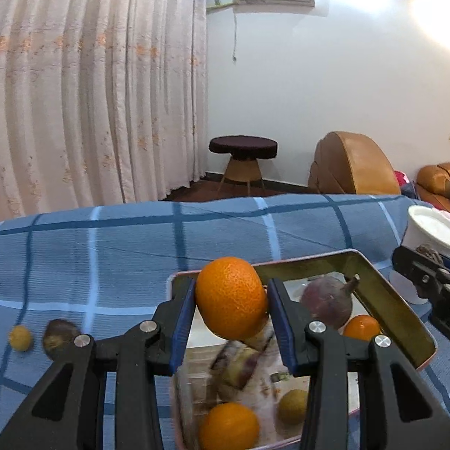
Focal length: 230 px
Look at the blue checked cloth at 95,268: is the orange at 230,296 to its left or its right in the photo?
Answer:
right
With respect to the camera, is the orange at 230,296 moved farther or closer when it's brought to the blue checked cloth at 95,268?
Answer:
farther
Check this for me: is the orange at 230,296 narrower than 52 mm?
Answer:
yes
